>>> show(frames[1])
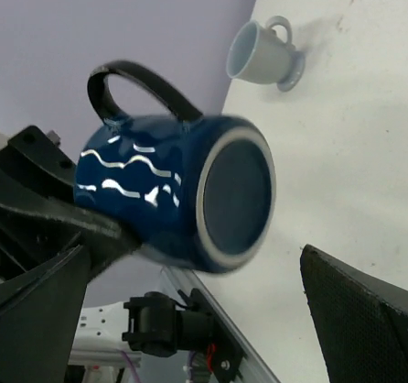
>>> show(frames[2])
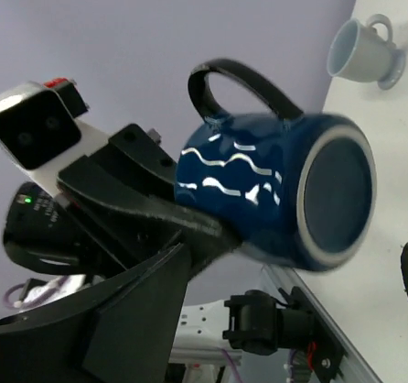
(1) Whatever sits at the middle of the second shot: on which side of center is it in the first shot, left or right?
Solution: left
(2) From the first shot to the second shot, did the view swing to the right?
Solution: no
